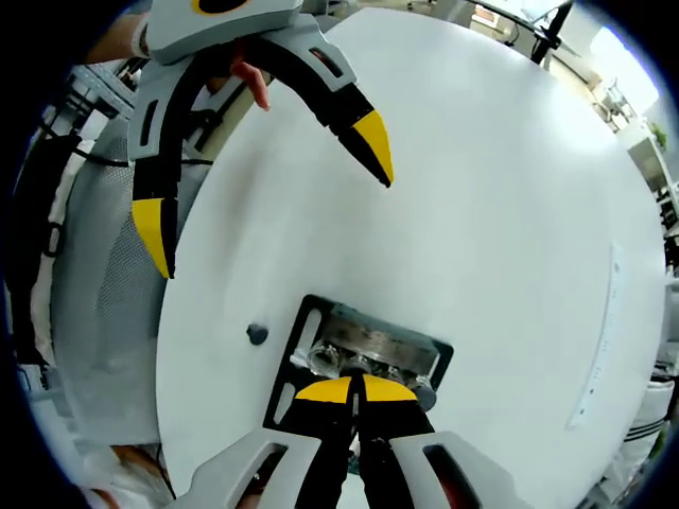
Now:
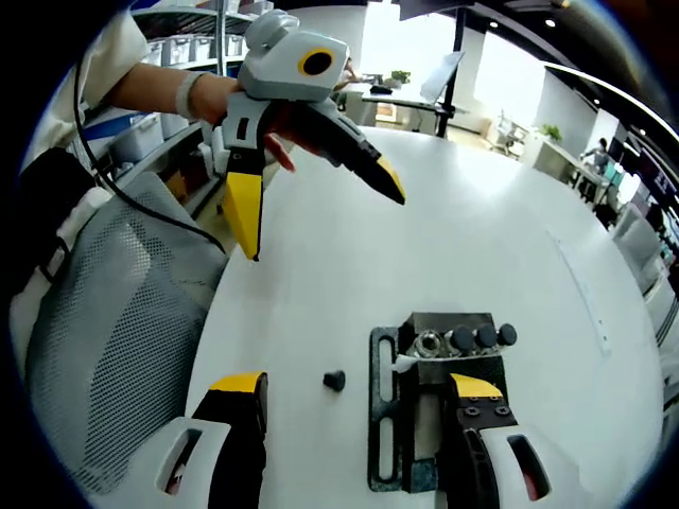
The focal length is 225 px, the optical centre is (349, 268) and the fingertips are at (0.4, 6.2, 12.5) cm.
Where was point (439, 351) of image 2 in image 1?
[335, 371]
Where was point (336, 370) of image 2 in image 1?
[260, 326]
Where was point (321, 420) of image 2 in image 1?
[236, 365]
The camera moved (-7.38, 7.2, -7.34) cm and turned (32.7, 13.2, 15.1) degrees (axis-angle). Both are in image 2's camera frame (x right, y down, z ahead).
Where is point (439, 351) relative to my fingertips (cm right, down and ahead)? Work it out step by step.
Match in image 1: (335, 371)
Lens distortion: large, but it has little effect on this depth
With the camera's turn undone = (335, 371) rotated by (-32.7, -13.2, -15.1) degrees = (326, 638)
Shift in y = 638 - 351 = 287 px
Pixels from centre = 638 - 268 = 370 px
Depth = (focal length × move down - pixels from centre × move ahead) / shift = (225 × 7.2 - 370 × (-7.34)) / 287 = (1620 - (-2715.8)) / 287 = 4335.8 / 287 = 15.1 cm
Right of the camera ≈ 6.7 cm
Down from the camera ≈ 6.2 cm
From the fingertips = (right, down, depth) - fingertips = (6.7, 6.2, 15.1) - (0.4, 6.2, 12.5) = (6.3, 0.0, 2.6) cm
Would the fingertips close on that exact spot? no
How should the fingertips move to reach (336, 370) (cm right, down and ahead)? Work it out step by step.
Match in image 1: (260, 326)
Lens distortion: small
With the camera's turn undone = (260, 326) rotated by (-32.7, -13.2, -15.1) degrees = (179, 596)
Shift in y = 596 - 370 = 226 px
Pixels from centre = 596 - 268 = 328 px
Depth = (focal length × move down - pixels from centre × move ahead) / shift = (225 × 7.2 - 328 × (-7.34)) / 226 = (1620 - (-2407.52)) / 226 = 4027.52 / 226 = 17.8 cm
Right of the camera ≈ -1.1 cm
Down from the camera ≈ 8.7 cm
From the fingertips = (right, down, depth) - fingertips = (-1.1, 8.7, 17.8) - (0.4, 6.2, 12.5) = (-1.5, 2.5, 5.3) cm
Would the fingertips close on that exact spot? no
